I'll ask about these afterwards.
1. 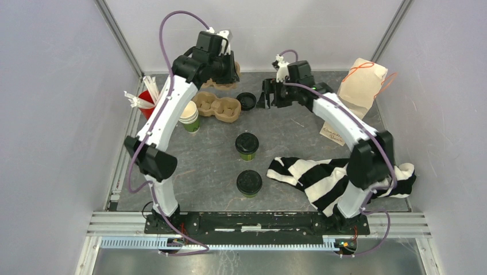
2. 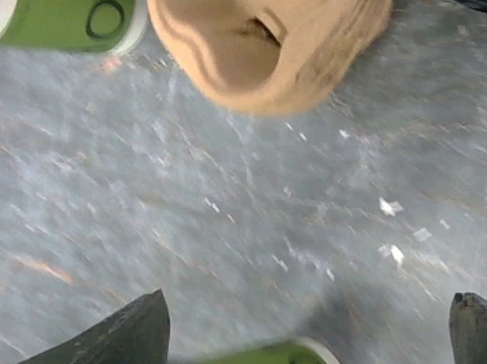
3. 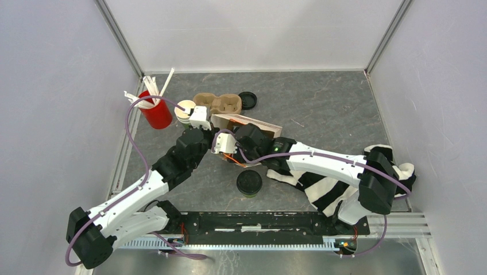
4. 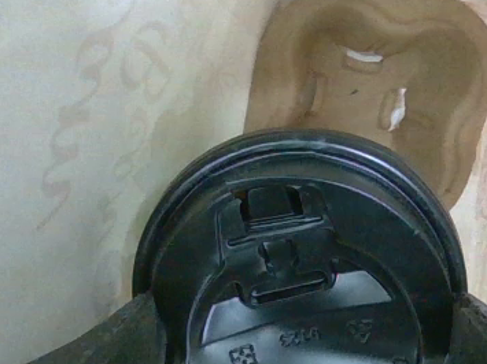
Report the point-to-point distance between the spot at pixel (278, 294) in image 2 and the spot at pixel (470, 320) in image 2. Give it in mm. 227 mm
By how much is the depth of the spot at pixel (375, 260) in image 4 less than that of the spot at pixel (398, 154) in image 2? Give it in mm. 163 mm
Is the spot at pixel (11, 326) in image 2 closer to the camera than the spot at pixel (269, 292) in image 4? Nope
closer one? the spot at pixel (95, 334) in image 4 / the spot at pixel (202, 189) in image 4 The spot at pixel (95, 334) in image 4
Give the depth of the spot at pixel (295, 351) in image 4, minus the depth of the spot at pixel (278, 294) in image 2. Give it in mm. -207 mm
